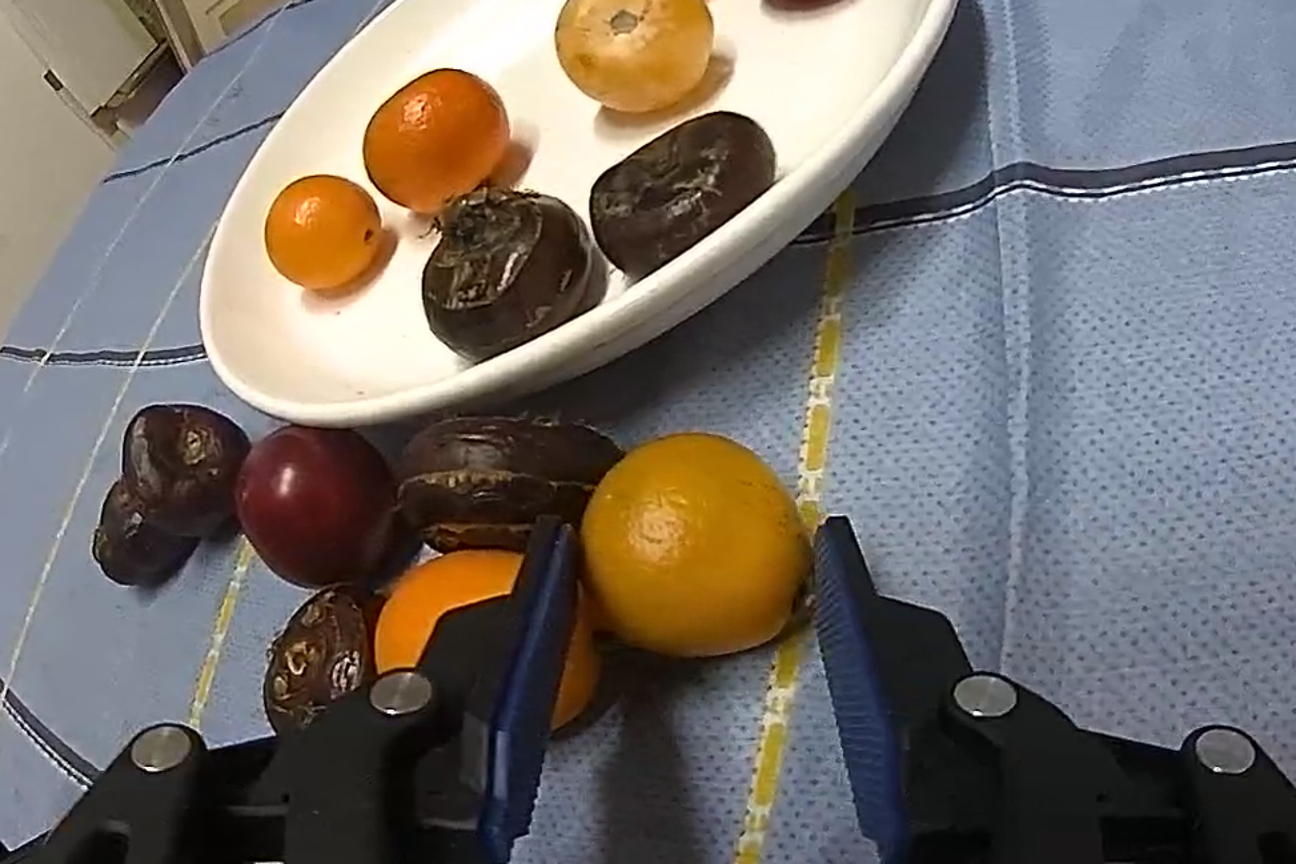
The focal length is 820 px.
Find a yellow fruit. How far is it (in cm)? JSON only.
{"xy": [694, 546], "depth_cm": 11.9}
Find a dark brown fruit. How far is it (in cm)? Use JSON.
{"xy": [673, 192], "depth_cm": 16.1}
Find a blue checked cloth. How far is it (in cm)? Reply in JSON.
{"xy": [1198, 396], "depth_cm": 12.4}
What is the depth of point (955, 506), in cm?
13.3
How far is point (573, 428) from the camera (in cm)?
14.4
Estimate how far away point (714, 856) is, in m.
0.11
